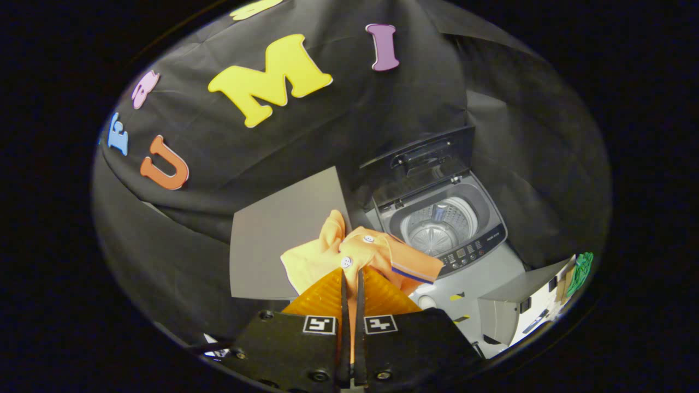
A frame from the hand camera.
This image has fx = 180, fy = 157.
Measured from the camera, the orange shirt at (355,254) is 151 mm away.
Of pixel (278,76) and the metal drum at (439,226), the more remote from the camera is the metal drum at (439,226).
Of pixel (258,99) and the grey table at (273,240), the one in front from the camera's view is the grey table at (273,240).
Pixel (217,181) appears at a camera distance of 633 mm.
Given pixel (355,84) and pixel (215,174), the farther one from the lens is pixel (215,174).
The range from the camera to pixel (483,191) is 466 mm.
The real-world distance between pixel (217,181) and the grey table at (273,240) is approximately 591 mm.
